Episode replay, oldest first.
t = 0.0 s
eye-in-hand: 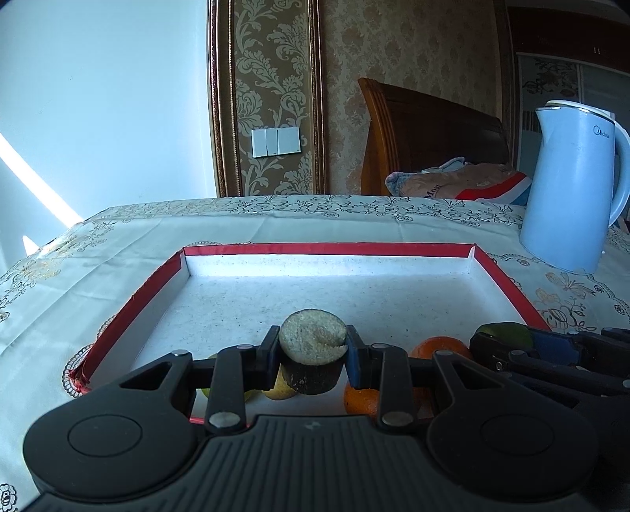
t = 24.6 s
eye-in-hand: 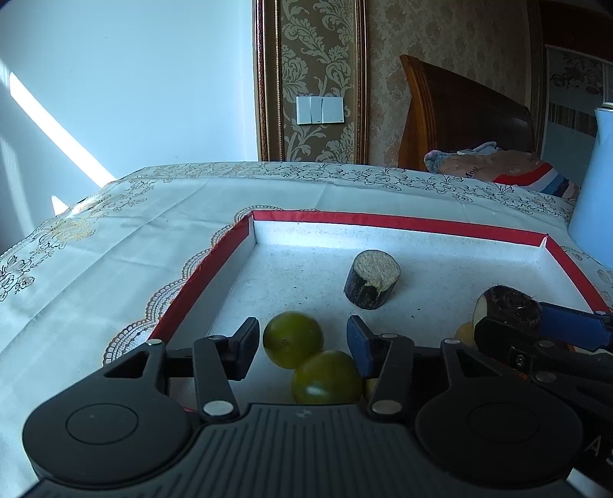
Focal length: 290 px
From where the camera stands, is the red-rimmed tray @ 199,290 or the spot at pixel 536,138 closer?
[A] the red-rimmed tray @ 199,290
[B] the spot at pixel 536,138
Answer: A
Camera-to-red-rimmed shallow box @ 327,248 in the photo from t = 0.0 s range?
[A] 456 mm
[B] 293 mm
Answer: B
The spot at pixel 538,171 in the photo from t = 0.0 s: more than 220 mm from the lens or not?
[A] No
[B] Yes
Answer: B
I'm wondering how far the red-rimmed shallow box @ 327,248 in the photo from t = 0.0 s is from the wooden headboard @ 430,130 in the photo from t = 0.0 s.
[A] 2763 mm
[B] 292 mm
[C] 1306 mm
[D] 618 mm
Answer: C
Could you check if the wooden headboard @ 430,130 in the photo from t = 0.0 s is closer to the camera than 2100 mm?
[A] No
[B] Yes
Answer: B
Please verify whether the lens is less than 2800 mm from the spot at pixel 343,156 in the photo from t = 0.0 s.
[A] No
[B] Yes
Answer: B
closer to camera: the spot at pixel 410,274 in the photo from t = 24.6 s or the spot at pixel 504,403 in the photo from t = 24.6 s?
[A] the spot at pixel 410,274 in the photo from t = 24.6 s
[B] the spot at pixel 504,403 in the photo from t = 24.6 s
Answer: B
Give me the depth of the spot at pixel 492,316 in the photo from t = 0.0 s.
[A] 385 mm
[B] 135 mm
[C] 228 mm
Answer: C
